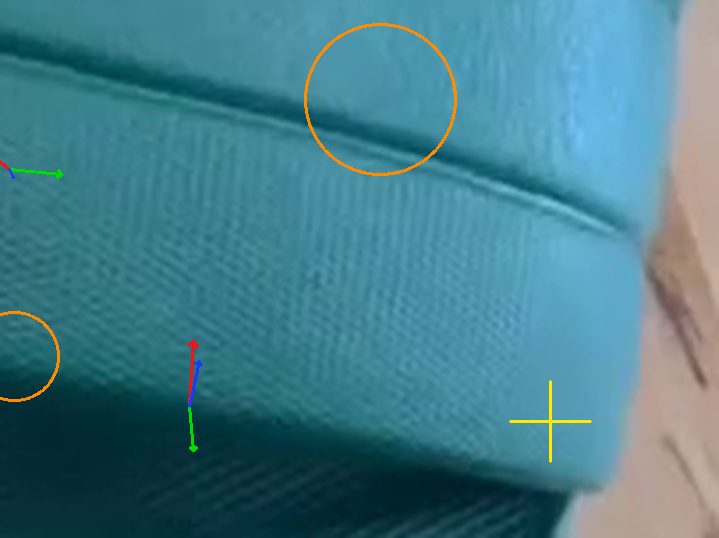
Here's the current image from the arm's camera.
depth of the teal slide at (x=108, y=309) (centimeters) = 8.5
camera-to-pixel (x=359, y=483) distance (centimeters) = 10.0
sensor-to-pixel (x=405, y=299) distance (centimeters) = 9.1
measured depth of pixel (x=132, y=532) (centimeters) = 9.6
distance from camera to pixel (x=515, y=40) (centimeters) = 9.7
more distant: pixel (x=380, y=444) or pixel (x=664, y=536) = pixel (x=664, y=536)
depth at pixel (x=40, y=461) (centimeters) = 9.3
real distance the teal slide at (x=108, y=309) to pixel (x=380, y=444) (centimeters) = 2.4
